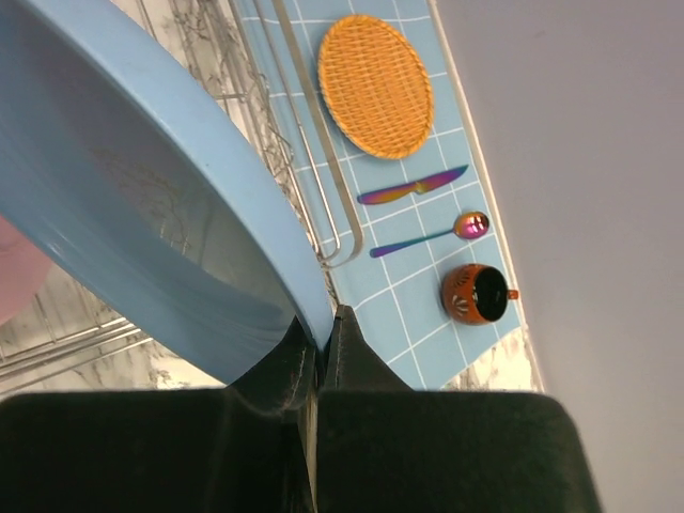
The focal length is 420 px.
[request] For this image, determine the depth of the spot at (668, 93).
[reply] 45.0 centimeters
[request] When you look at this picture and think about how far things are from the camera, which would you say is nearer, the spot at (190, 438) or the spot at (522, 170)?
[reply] The spot at (190, 438)
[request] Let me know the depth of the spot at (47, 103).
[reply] 13.4 centimeters
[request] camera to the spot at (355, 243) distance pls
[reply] 48.4 centimeters
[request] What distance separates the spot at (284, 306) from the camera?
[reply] 15.5 centimeters
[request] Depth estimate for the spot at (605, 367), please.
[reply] 60.3 centimeters
